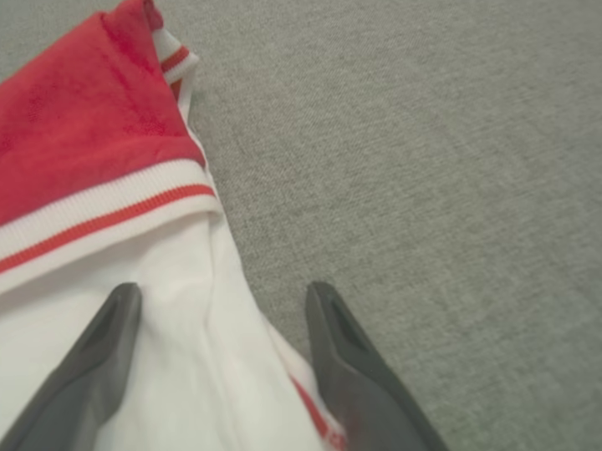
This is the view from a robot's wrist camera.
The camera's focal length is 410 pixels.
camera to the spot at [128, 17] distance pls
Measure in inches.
4.4 inches

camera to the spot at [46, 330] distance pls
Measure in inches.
3.4 inches

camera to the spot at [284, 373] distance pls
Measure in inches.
3.3 inches

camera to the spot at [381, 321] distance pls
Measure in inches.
3.8 inches

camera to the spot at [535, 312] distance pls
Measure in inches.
3.9 inches

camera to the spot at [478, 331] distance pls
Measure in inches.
3.8 inches

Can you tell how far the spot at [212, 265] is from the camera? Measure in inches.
3.9 inches

